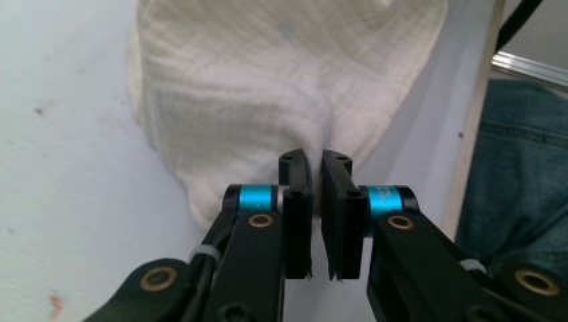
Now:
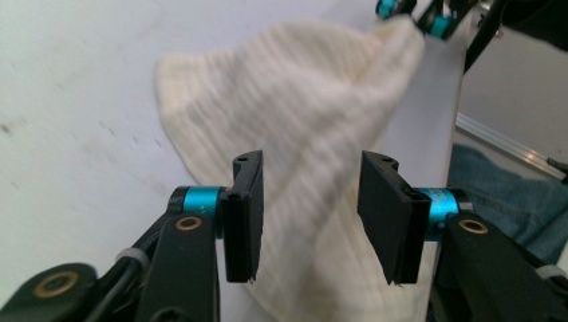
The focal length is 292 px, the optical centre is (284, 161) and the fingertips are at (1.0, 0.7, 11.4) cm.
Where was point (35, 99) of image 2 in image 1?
[61, 84]
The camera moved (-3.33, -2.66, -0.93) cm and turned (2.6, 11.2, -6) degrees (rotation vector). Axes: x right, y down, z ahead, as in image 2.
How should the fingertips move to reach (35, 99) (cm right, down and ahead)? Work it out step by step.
In image 1: (61, 84)
Lens distortion: small
Without the rotation = (61, 84) rotated by (-2.6, -11.2, 6) degrees = (-31, 54)
Parallax in x = -31 - 35 = -66 px
Pixels from centre = -31 - 284 = -315 px
Depth = (focal length * move right - pixels from centre * move ahead) / parallax = (292 * (-3.33) - (-315) * (-0.93)) / (-66) = (-972.36 - 292.95) / (-66) = -1265.31 / (-66) = 19.2 cm
Right of the camera ≈ -16.6 cm
Down from the camera ≈ -4.0 cm
From the fingertips = (right, down, depth) - fingertips = (-16.6, -4.0, 19.2) - (1.0, 0.7, 11.4) = (-17.6, -4.7, 7.8) cm
Between the fingers? no
